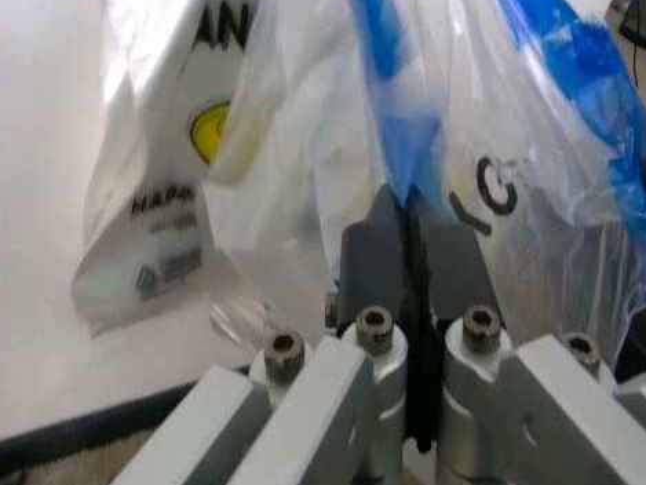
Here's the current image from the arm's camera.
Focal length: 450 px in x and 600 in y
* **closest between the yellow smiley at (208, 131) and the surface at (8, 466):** The yellow smiley at (208, 131).
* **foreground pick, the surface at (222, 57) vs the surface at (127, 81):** The surface at (127, 81).
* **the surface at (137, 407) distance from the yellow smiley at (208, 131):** 12.7 inches.
